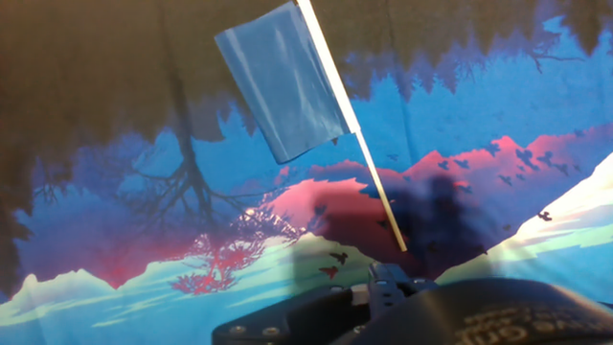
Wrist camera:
the flag near <266, 47> breadth (inches) = 3
the flag near <266, 47> camera distance (inches) = 18
the flag near <266, 47> maximum length (inches) = 6
spatial distance the flag near <266, 47> to the thin white stick near <354, 127> (inches) = 5
